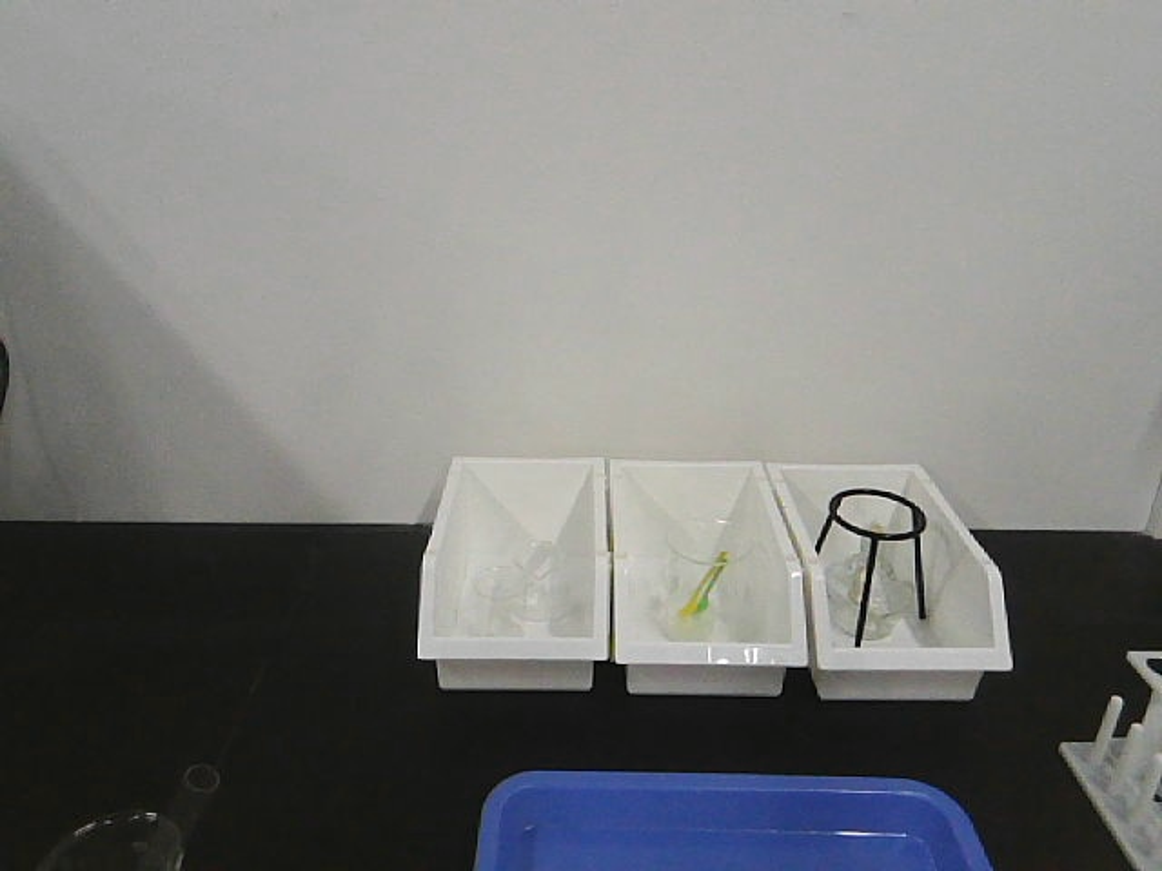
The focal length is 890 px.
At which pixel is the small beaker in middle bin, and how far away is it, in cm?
(692, 545), 91.1 cm
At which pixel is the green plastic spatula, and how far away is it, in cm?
(701, 599), 82.7 cm
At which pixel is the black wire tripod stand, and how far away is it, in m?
(839, 498), 0.895 m
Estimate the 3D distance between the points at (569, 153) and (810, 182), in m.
0.231
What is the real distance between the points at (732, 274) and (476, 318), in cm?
26.0
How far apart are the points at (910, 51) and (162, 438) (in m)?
0.844
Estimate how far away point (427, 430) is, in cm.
95.7
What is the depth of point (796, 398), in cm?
92.9
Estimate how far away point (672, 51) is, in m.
0.803
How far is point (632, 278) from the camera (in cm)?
88.5
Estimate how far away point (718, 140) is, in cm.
83.3
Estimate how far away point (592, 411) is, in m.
0.945
